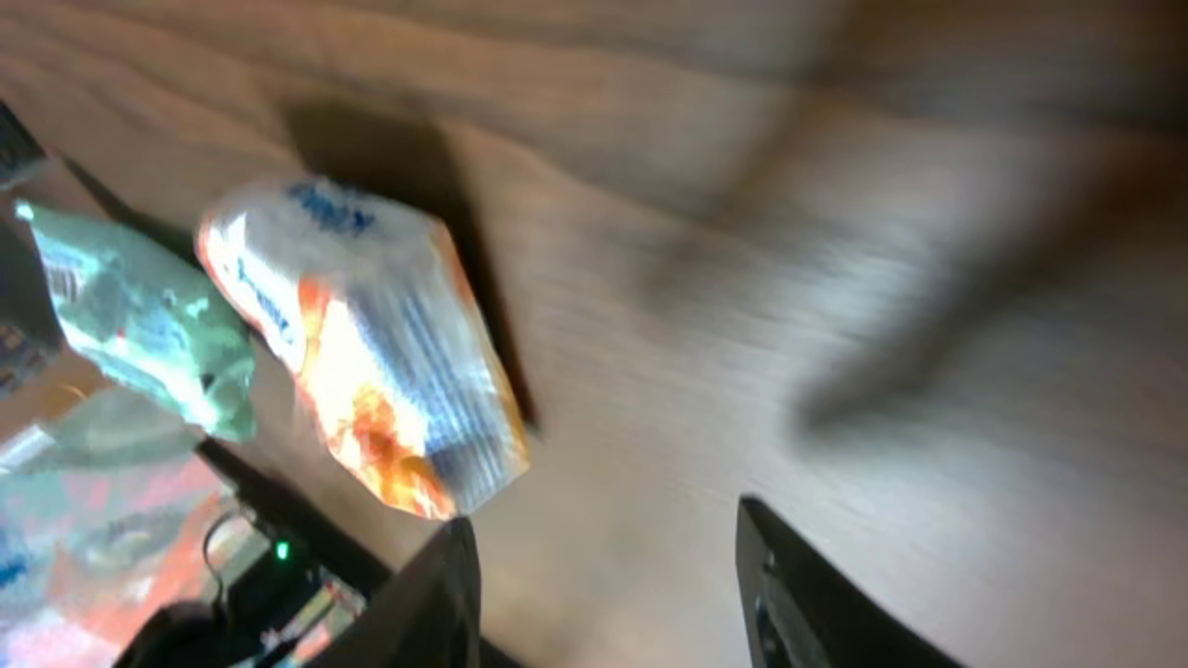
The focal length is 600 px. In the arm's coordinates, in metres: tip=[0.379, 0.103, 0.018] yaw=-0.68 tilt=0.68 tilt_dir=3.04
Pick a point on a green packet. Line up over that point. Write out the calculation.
Green packet: at (151, 323)
Spot straight below the gripper: (688, 411)
Gap right in the image ≈ -0.191 m
Gap up in the image ≈ -0.056 m (measured in the arm's xy plane; from this camera angle, the point appears above the landing spot)
Image right, in the arm's axes = (cos(yaw), sin(yaw)) = (cos(-0.68), sin(-0.68)) = (0.778, -0.629)
Image up, in the arm's axes = (-sin(yaw), cos(yaw)) = (0.629, 0.778)
Move = gap right · image right + gap up · image up = -0.191 · (0.778, -0.629) + (-0.056) · (0.629, 0.778) = (-0.184, 0.077) m
Target = tip + move = (0.379, 0.103) + (-0.184, 0.077) = (0.195, 0.180) m
Length of the move = √((-0.184)² + 0.077²) = 0.199 m
Already lined up (within 0.02 m)? 0.199 ≥ 0.02, so no
